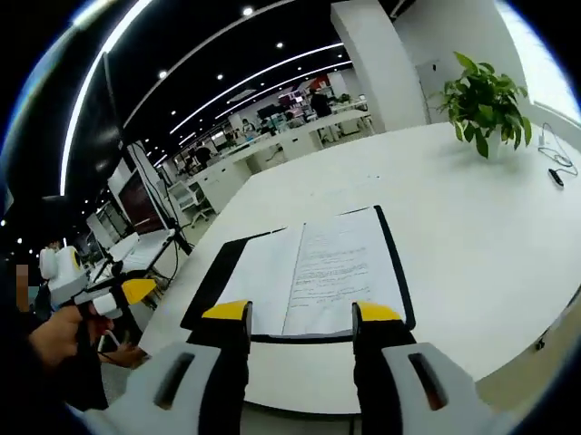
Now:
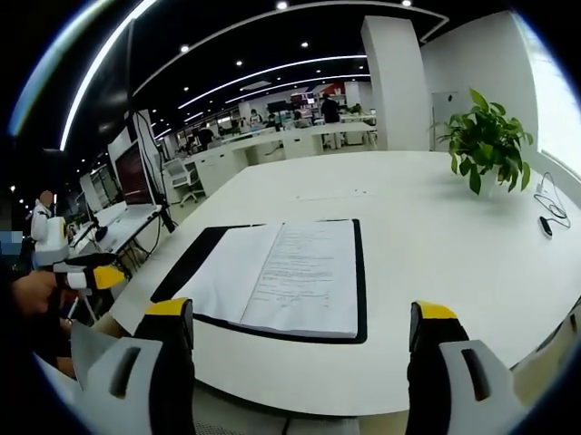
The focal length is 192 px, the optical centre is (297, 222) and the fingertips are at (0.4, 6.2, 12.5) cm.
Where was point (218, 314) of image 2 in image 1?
[257, 330]
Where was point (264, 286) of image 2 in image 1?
[300, 292]
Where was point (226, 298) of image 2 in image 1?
[262, 311]
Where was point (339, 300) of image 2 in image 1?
[380, 290]
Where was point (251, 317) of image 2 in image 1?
[293, 326]
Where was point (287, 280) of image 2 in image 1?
[322, 281]
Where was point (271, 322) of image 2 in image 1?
[316, 327]
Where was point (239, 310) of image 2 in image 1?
[278, 321]
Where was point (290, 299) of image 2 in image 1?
[331, 299]
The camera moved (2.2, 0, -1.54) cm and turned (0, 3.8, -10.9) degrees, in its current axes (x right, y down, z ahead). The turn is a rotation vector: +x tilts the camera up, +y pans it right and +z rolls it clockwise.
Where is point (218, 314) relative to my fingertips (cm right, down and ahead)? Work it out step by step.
Match in image 1: (257, 330)
Lens distortion: too large to triangulate
Estimated depth ≈ 29.6 cm
Right of the camera ≈ -14.3 cm
Down from the camera ≈ 16.7 cm
Offset = (right, down, depth) - fingertips = (-14.3, 16.7, 29.6) - (0.4, 6.2, 12.5) = (-14.7, 10.5, 17.1) cm
Would closing now pinch that exact spot? no
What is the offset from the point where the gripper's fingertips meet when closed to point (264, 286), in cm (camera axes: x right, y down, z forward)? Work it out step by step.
Match in image 1: (300, 292)
Lens distortion: too large to triangulate
Estimated depth ≈ 33.7 cm
Right of the camera ≈ -6.1 cm
Down from the camera ≈ 11.9 cm
Offset = (right, down, depth) - fingertips = (-6.1, 11.9, 33.7) - (0.4, 6.2, 12.5) = (-6.5, 5.7, 21.2) cm
Would closing now pinch that exact spot? no
